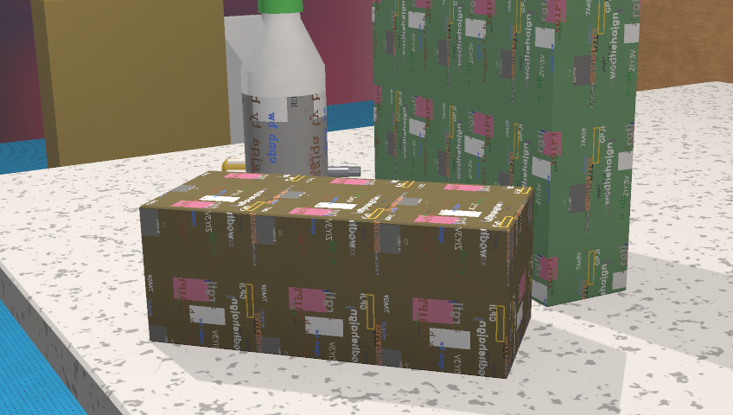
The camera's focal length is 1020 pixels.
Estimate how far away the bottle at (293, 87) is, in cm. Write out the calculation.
True size ≈ 5.6 cm
Edges: (242, 89), (325, 87)
Size in the image = √((325 - 242)² + (89 - 87)²) = 83 px
Depth = focal length × true size / size in the image = 1020 × 5.6 / 83 = 68.8 cm
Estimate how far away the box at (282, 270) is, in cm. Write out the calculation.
True size ≈ 19.7 cm
Edges: (143, 263), (531, 283)
Size in the image = √((531 - 143)² + (283 - 263)²) = 389 px
Depth = focal length × true size / size in the image = 1020 × 19.7 / 389 = 51.7 cm
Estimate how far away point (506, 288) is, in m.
0.46
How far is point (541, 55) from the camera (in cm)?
53.6
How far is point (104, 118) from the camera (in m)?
3.37
